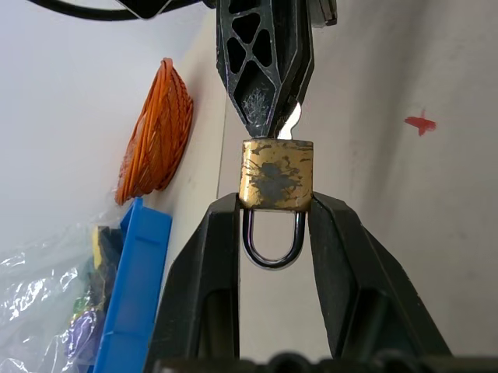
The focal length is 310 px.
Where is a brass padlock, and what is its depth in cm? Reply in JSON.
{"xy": [277, 166], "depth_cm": 9.3}
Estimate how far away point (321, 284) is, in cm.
8.0
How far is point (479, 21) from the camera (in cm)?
11.6
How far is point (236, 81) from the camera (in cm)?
10.2
